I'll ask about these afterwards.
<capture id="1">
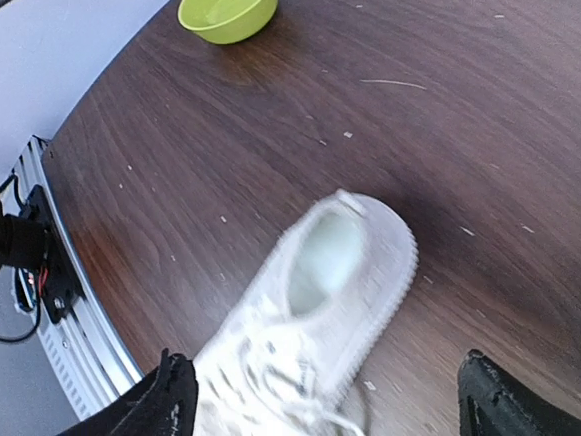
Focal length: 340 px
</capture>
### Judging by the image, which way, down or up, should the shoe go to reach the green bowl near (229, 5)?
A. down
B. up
B.

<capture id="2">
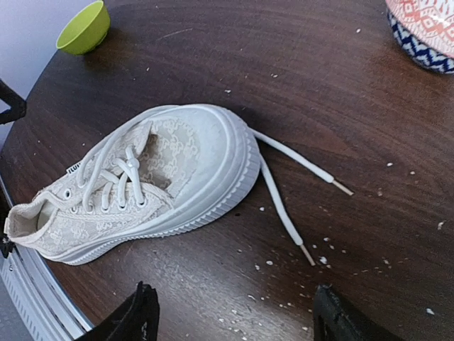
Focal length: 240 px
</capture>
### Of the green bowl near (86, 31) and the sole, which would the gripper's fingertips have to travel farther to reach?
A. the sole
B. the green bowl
B.

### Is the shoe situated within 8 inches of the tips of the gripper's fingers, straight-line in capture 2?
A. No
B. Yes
B.

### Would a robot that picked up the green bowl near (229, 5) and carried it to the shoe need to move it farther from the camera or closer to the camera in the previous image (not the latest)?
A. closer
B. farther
A.

